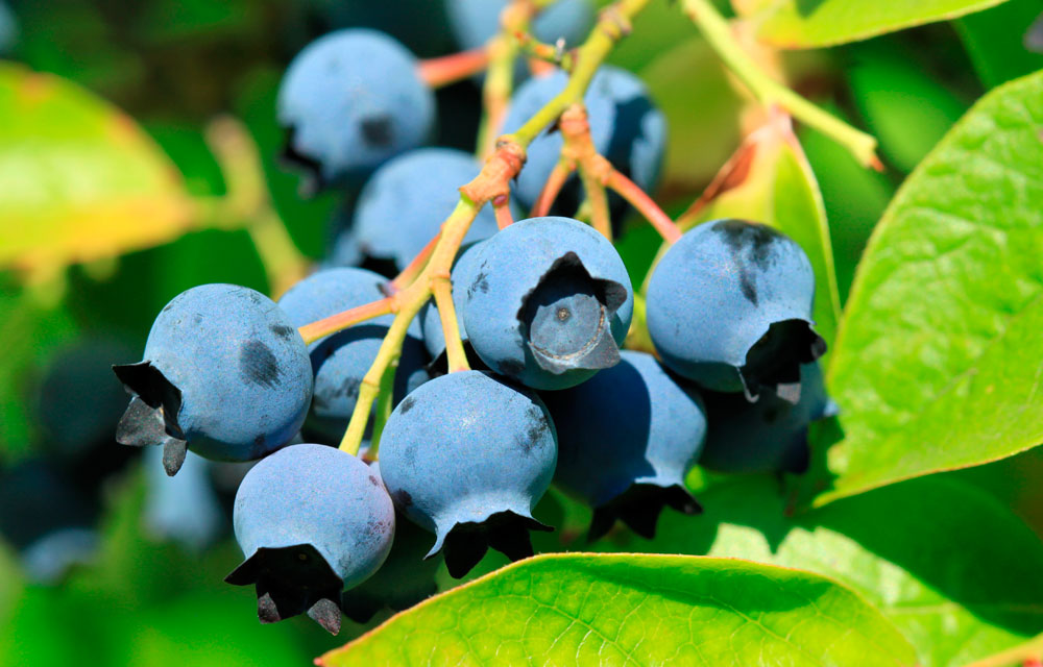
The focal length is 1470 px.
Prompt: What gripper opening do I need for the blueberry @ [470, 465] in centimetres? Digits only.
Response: 1.4

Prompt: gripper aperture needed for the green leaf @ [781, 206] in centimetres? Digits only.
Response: 1.2

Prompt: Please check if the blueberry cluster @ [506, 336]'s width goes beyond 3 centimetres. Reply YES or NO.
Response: YES

